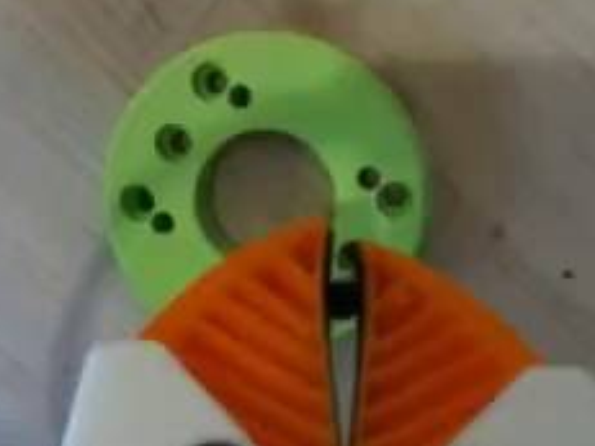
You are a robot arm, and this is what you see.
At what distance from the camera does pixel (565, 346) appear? 10.6 in.
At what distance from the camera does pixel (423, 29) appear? 10.3 in.
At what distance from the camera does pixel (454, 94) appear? 10.4 in.
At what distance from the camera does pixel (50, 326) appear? 11.0 in.
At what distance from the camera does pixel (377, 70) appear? 10.4 in.
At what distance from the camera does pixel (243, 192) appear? 10.5 in.
